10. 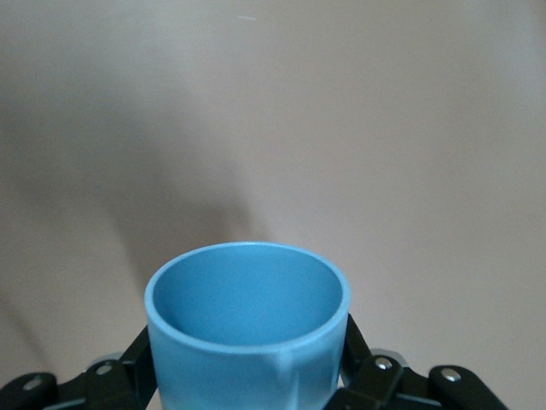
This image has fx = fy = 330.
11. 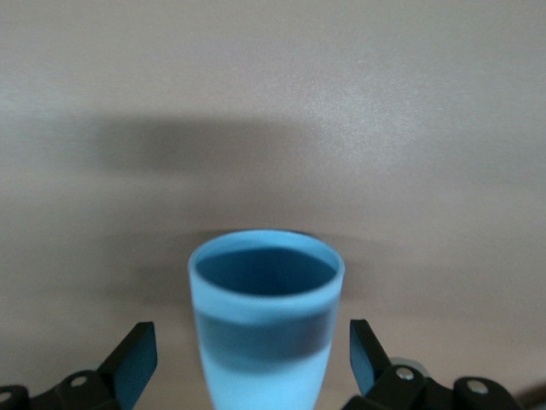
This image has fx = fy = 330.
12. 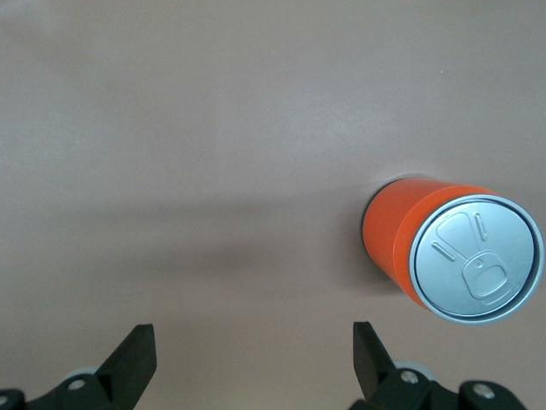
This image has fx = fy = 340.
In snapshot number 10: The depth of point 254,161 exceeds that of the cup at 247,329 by 6.9 cm.
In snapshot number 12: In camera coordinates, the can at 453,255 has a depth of 40.9 cm.
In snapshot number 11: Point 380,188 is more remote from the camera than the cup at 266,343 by 3.5 cm.
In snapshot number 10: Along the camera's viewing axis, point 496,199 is 28.8 cm out.
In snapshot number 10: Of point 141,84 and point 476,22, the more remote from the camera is point 476,22.
